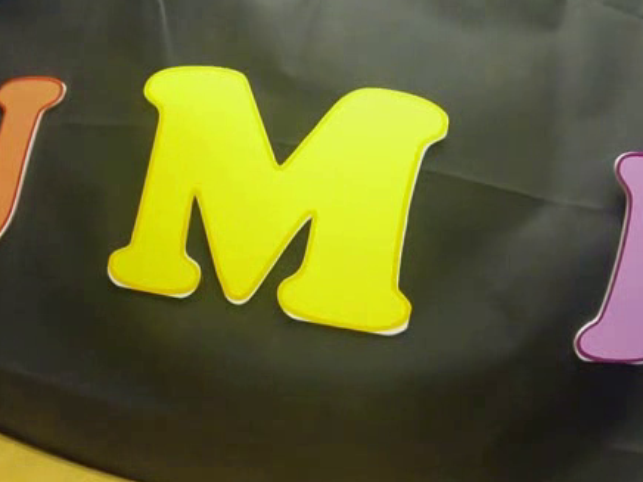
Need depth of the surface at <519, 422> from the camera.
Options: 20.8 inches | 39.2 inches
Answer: 20.8 inches
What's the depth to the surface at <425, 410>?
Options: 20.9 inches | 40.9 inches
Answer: 20.9 inches
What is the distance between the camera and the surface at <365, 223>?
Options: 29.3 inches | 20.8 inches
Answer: 20.8 inches
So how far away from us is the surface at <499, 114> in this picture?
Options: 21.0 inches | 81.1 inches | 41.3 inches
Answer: 21.0 inches
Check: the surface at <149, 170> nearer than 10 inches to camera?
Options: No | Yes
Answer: No
